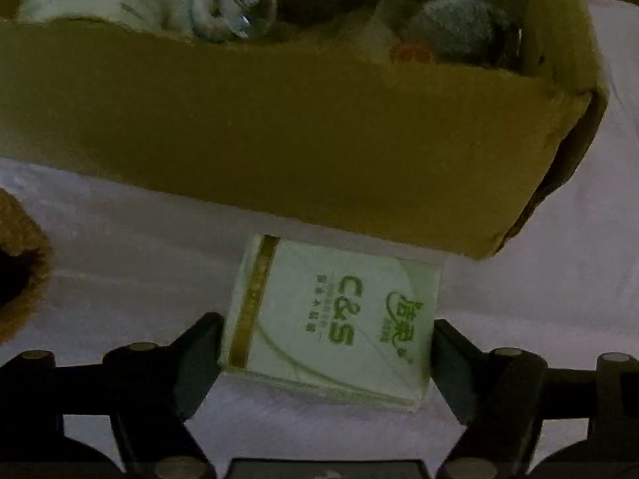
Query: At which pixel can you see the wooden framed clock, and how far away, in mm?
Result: This image doesn't seem to have a wooden framed clock in it.
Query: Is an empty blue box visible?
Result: No.
